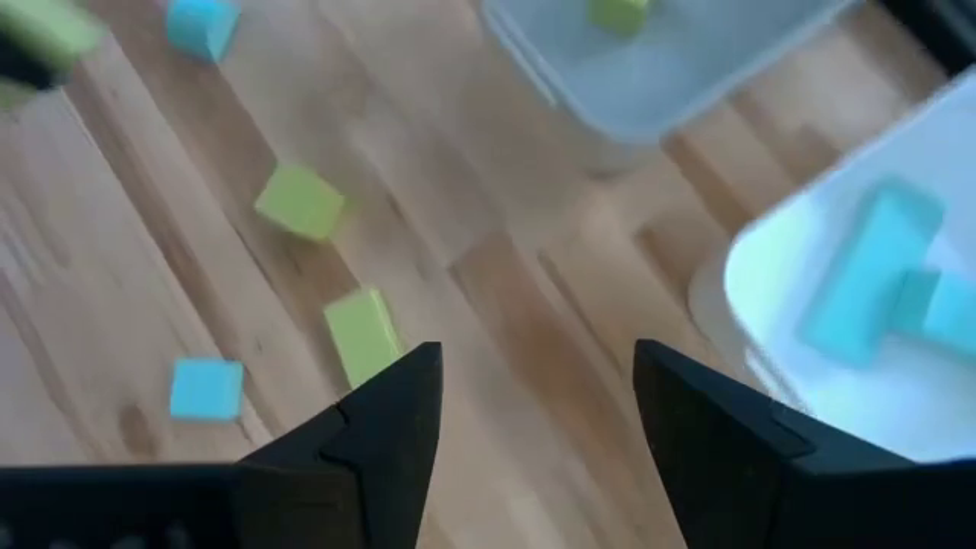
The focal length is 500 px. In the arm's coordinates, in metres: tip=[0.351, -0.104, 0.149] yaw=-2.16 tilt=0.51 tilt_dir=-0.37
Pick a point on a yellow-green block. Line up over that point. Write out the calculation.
Yellow-green block: pixel (357, 314)
Going straight down, the gripper lands at: (553, 352)
Error right in the picture ~ -0.103 m
Error up in the picture ~ 0.019 m
Picture right, in the arm's axes = (cos(yaw), sin(yaw)) = (cos(-2.16), sin(-2.16)) = (-0.556, -0.831)
Picture up, in the arm's axes = (-sin(yaw), cos(yaw)) = (0.831, -0.556)
Move = error right * picture right + error up * picture up = -0.103 * (-0.556, -0.831) + 0.019 * (0.831, -0.556) = (0.073, 0.075) m
Target = tip + move = (0.351, -0.104) + (0.073, 0.075) = (0.424, -0.029) m
Length of the move = sqrt(0.073**2 + 0.075**2) = 0.105 m
Already lined up (within 0.02 m)? 0.105 >= 0.02, so no
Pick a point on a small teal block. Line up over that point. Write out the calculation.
Small teal block: pixel (208, 378)
Going straight down, the gripper lands at: (553, 352)
Error right in the picture ~ -0.185 m
Error up in the picture ~ -0.015 m
Picture right, in the arm's axes = (cos(yaw), sin(yaw)) = (cos(-2.16), sin(-2.16)) = (-0.556, -0.831)
Picture up, in the arm's axes = (-sin(yaw), cos(yaw)) = (0.831, -0.556)
Move = error right * picture right + error up * picture up = -0.185 * (-0.556, -0.831) + (-0.015) * (0.831, -0.556) = (0.090, 0.162) m
Target = tip + move = (0.351, -0.104) + (0.090, 0.162) = (0.441, 0.058) m
Length of the move = sqrt(0.090**2 + 0.162**2) = 0.185 m
Already lined up (within 0.02 m)? 0.185 >= 0.02, so no
